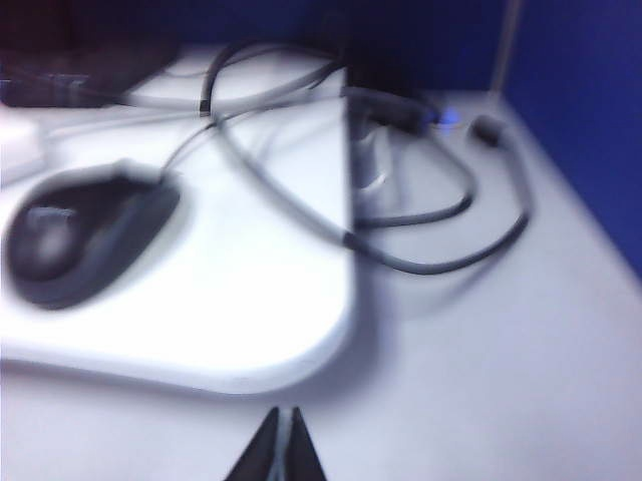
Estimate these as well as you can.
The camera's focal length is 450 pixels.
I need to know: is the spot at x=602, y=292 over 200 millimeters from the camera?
Yes.
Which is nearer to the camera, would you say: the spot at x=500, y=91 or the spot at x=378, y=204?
The spot at x=378, y=204 is nearer the lens.
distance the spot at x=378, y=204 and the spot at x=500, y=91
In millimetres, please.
Approximately 308 millimeters.
